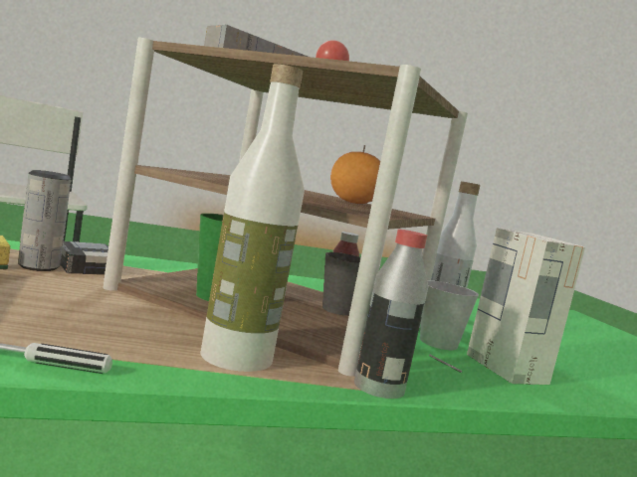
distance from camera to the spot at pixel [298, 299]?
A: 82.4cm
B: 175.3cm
A
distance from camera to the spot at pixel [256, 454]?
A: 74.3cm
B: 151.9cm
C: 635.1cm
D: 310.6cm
B
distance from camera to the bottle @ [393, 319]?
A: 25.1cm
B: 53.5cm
B
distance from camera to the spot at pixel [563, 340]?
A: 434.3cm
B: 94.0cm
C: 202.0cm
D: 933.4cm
B
